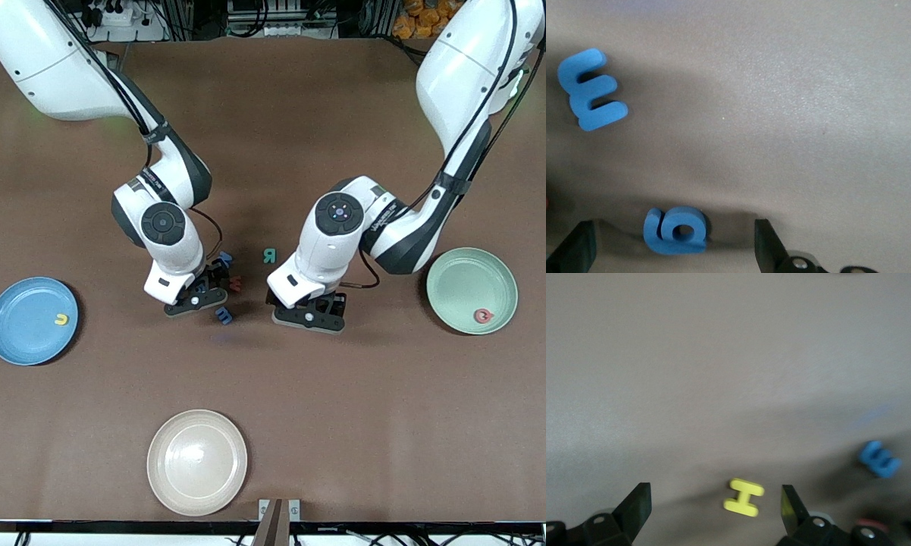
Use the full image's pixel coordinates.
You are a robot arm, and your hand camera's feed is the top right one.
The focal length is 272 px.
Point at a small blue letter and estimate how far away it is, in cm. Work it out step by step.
Position in the image: (675, 230)
Edges: (643, 232), (706, 228)
Size in the image = √((706 - 643)² + (232 - 228)²) = 63 px
True size ≈ 3.3 cm
Distance from the camera = focal length × true size / size in the image = 272 × 3.3 / 63 = 14.2 cm
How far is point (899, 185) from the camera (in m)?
0.147
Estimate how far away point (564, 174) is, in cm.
14.4
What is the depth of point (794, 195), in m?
0.147
